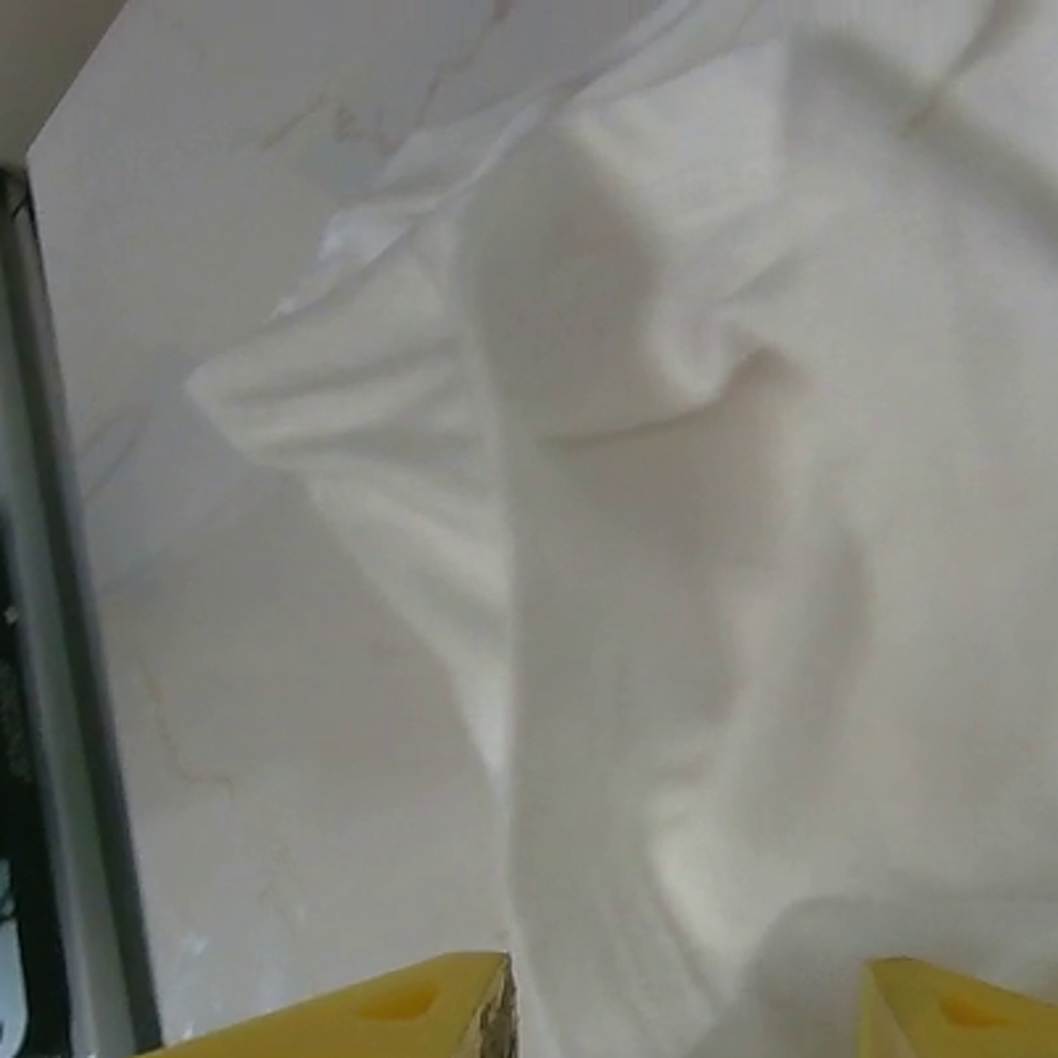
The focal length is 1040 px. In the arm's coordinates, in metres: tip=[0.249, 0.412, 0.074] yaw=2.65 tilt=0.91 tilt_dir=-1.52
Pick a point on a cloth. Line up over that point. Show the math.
Cloth: pixel (922, 449)
Going straight down, the gripper lands at: (906, 981)
Offset right in the image ≈ 0.008 m
Offset up in the image ≈ 0.071 m
Image right, in the arm's axes = (cos(yaw), sin(yaw)) = (cos(2.65), sin(2.65)) = (-0.882, 0.472)
Image up, in the arm's axes = (-sin(yaw), cos(yaw)) = (-0.472, -0.882)
Move = offset right · image right + offset up · image up = 0.008 · (-0.882, 0.472) + 0.071 · (-0.472, -0.882) = (-0.041, -0.059) m
Goal = tip + move = (0.249, 0.412) + (-0.041, -0.059) = (0.208, 0.353) m
Distance to move = √((-0.041)² + (-0.059)²) = 0.072 m
Already lined up (within 0.02 m)? 0.072 ≥ 0.02, so no
